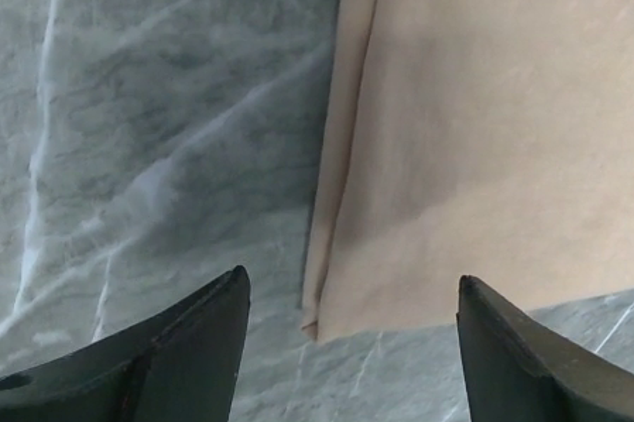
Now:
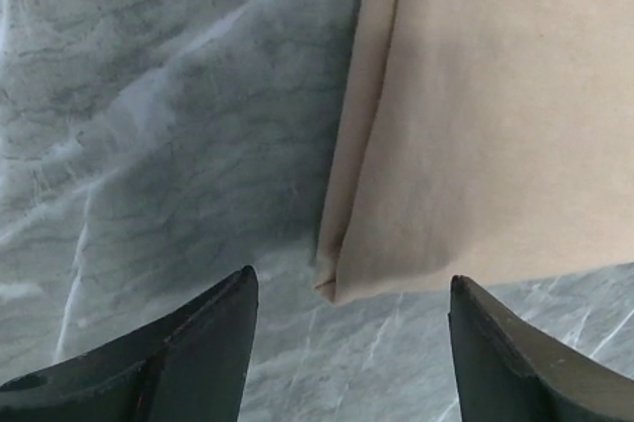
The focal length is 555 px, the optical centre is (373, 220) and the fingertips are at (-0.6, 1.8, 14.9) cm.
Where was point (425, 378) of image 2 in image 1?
[410, 404]
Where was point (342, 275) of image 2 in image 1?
[325, 315]
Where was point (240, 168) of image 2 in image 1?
[234, 232]
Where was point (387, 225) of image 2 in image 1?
[367, 254]
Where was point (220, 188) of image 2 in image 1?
[217, 249]
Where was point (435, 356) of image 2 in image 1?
[417, 384]
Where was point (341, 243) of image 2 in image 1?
[323, 284]
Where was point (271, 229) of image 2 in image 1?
[262, 280]
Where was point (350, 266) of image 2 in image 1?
[334, 301]
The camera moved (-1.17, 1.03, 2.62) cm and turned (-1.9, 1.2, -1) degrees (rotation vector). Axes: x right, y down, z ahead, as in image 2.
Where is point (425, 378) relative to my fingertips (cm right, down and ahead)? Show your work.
In image 1: (410, 404)
Lens distortion: small
Without the rotation = (410, 404) rotated by (1.9, -1.2, 1) degrees = (395, 384)
Disparity in x = 395 - 425 = -30 px
Pixels from centre = 395 - 373 = 22 px
Depth = (focal length · move right - pixels from centre · move ahead) / disparity = (555 · (-1.17) - 22 · 2.62) / (-30) = (-649.35 - 57.64) / (-30) = -706.99 / (-30) = 23.6 cm
Right of the camera = (x - centre x) · depth / focal length = (425 - 373) · 23.6 / 555 = 2.2 cm
Down from the camera = (y - centre y) · depth / focal length = (378 - 220) · 23.6 / 555 = 6.7 cm
From the fingertips = (right, down, depth) - fingertips = (2.2, 6.7, 23.6) - (-0.6, 1.8, 14.9) = (2.8, 4.9, 8.7) cm
Would closing now pinch that exact spot? no
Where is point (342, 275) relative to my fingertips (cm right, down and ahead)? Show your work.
In image 1: (325, 315)
Lens distortion: small
Without the rotation = (325, 315) rotated by (1.9, -1.2, 1) degrees = (312, 295)
Disparity in x = 312 - 342 = -30 px
Pixels from centre = 312 - 373 = -61 px
Depth = (focal length · move right - pixels from centre · move ahead) / disparity = (555 · (-1.17) - (-61) · 2.62) / (-30) = (-649.35 - (-159.82)) / (-30) = -489.53 / (-30) = 16.3 cm
Right of the camera = (x - centre x) · depth / focal length = (342 - 373) · 16.3 / 555 = -0.9 cm
Down from the camera = (y - centre y) · depth / focal length = (275 - 220) · 16.3 / 555 = 1.6 cm
From the fingertips = (right, down, depth) - fingertips = (-0.9, 1.6, 16.3) - (-0.6, 1.8, 14.9) = (-0.3, -0.2, 1.4) cm
Would closing now pinch that exact spot? maybe
